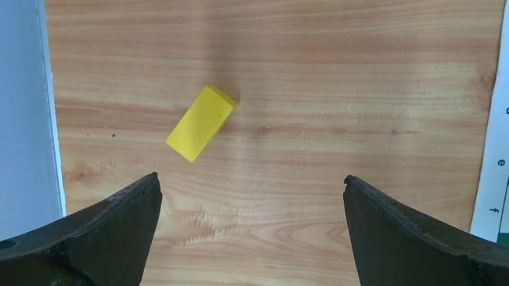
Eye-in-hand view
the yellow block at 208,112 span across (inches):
1.0
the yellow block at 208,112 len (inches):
2.0
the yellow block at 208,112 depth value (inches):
8.9
